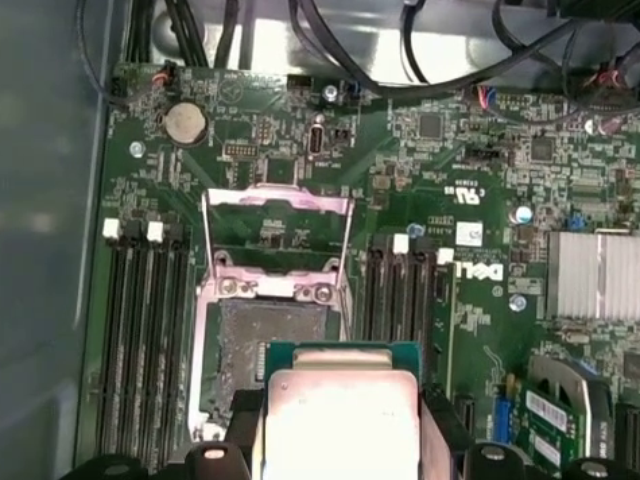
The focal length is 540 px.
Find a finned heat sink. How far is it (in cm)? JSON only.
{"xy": [598, 271], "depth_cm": 25.7}
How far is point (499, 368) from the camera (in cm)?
26.3
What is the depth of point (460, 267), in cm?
26.7
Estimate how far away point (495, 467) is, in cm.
10.2
